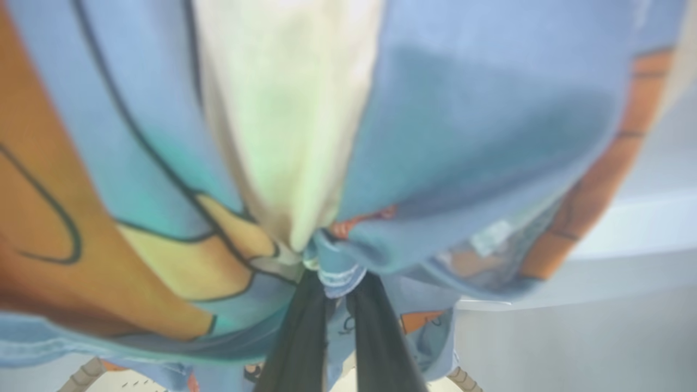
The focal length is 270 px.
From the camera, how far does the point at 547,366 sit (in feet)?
1.16

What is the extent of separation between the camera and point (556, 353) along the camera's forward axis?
365 millimetres

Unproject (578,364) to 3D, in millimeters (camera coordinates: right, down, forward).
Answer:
(329, 225, 363)

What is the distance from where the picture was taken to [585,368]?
360 millimetres

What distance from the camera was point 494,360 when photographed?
34.6cm

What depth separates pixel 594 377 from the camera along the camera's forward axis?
0.35m

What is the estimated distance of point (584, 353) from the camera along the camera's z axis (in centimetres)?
37.2

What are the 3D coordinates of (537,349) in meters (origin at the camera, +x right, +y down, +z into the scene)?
(0.265, 0.199, 0.362)

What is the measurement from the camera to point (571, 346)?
373 mm

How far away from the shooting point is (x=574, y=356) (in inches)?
14.46

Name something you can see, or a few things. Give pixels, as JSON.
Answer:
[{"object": "clothes", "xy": [435, 136]}]
